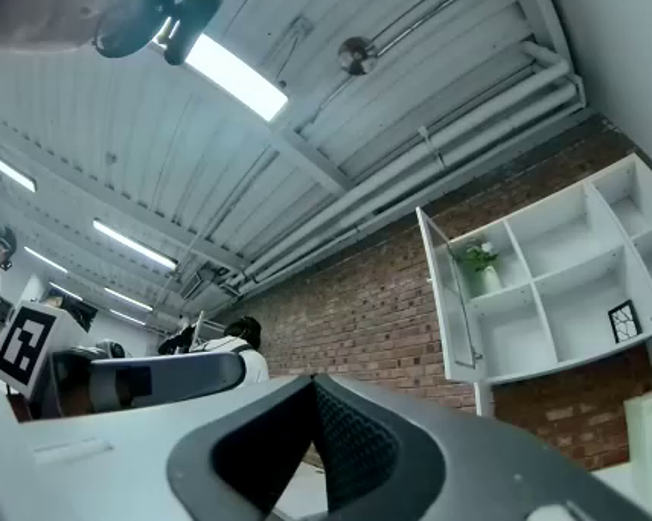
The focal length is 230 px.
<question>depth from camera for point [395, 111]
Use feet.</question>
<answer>5 ft</answer>
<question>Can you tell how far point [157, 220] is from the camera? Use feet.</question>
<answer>8 ft</answer>
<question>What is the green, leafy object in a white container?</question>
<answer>It is a plant in a white vase or pot.</answer>
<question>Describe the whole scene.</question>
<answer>The view looks up at an indoor space with a white ribbed ceiling, bright strip lights and exposed pipes. A white shelving unit with an open door is mounted against a brick wall on the right, and a person with dark hair and a white top is partly visible on the left. Grey and black equipment fills the foreground, and a black-and-white square marker is at the left edge.</answer>
